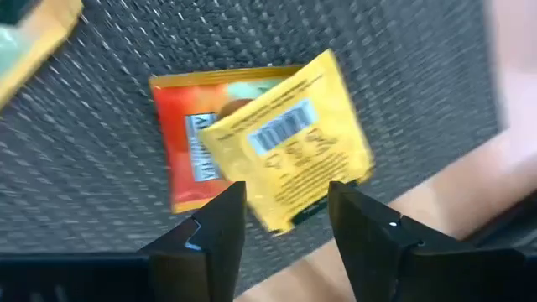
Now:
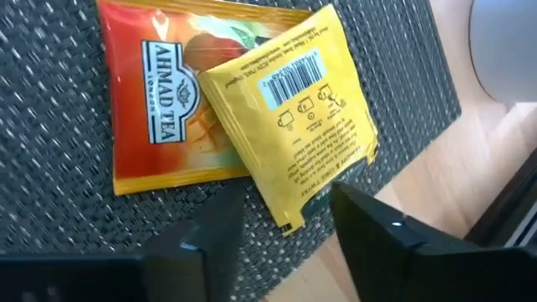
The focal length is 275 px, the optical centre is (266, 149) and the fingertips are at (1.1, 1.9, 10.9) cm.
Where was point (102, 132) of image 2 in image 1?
[166, 171]
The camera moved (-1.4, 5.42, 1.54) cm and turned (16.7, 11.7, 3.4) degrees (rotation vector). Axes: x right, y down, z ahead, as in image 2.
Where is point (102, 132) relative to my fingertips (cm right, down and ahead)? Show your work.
Same point in image 1: (166, 171)
Lens distortion: small
Corrected for the turn = (166, 171) rotated by (-16.7, -11.7, -3.4) degrees = (89, 273)
Disparity in y = 273 - 132 = 141 px
Pixels from centre = 273 - 149 = 124 px
Depth = (focal length * move down - pixels from centre * move ahead) / disparity = (275 * 5.42 - 124 * 1.54) / 141 = (1490.5 - 190.96) / 141 = 1299.54 / 141 = 9.2 cm
Right of the camera = (x - centre x) * depth / focal length = (102 - 266) * 9.2 / 275 = -5.5 cm
Down from the camera = (y - centre y) * depth / focal length = (132 - 149) * 9.2 / 275 = -0.6 cm
From the fingertips = (right, down, depth) - fingertips = (-5.5, -0.6, 9.2) - (1.1, 1.9, 10.9) = (-6.6, -2.5, -1.7) cm
Between the fingers? no
